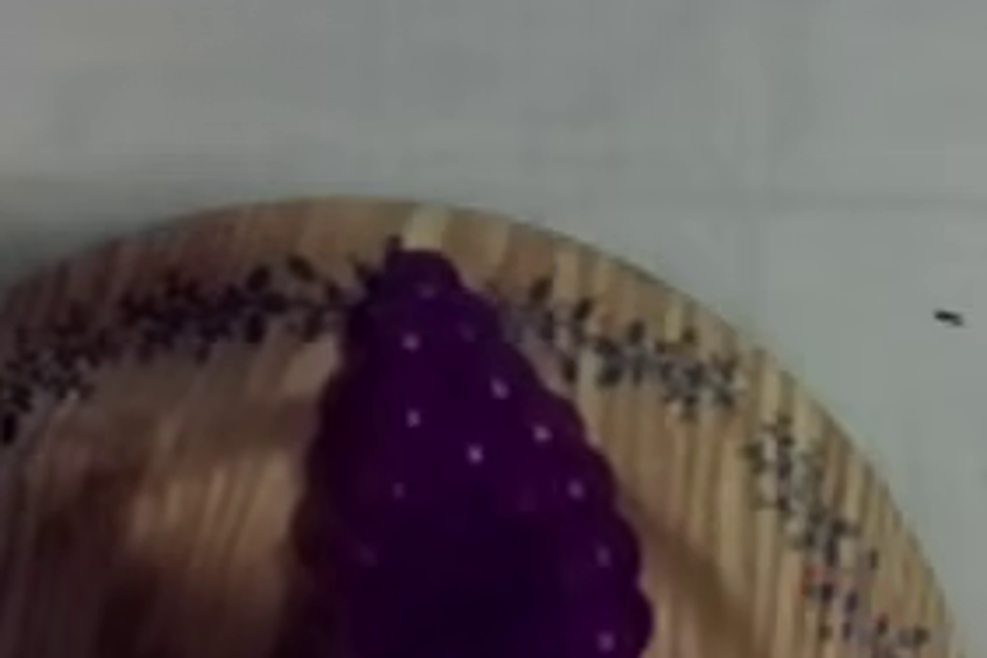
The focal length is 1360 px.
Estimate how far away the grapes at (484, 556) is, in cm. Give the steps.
Physical size ≈ 8.5 cm
Edges: (347, 654), (607, 470)
Size in pixels = √((607 - 347)² + (654 - 470)²) = 319 px
Distance = focal length × physical size / size in pixels = 1360 × 8.5 / 319 = 36.2 cm
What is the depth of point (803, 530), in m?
0.373
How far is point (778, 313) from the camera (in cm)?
38.6
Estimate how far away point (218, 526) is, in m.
0.352
